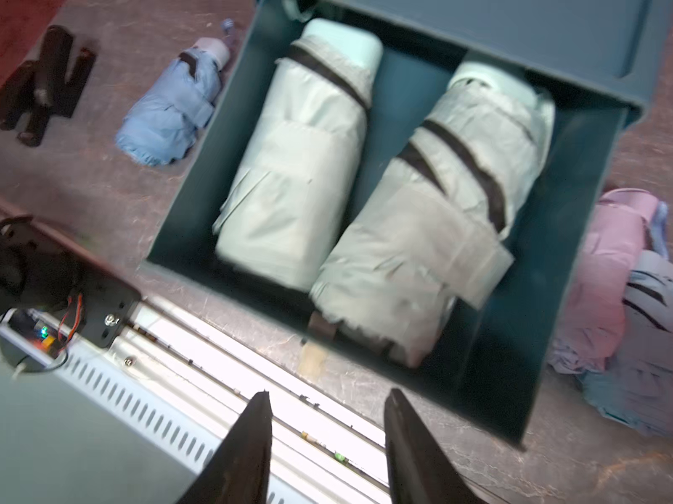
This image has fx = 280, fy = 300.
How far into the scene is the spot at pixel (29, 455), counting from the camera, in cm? Looks like 30.6 cm.
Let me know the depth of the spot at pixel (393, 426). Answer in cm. It's 8.4 cm away.
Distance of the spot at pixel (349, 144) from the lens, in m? It's 0.162 m away.
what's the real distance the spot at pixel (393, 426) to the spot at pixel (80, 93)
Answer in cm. Roughly 55.0 cm in a straight line.
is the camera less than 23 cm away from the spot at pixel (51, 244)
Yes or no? No.
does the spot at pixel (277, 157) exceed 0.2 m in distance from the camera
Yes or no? No.
